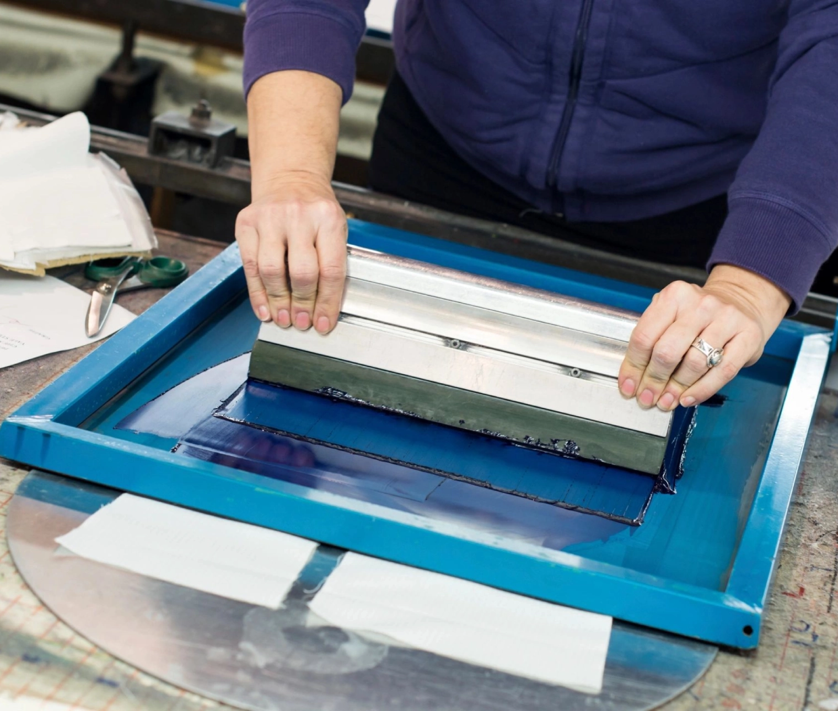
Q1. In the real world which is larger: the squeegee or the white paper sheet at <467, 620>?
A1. squeegee

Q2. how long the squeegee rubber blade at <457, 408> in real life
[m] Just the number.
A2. 0.35

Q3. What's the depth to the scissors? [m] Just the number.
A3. 1.39

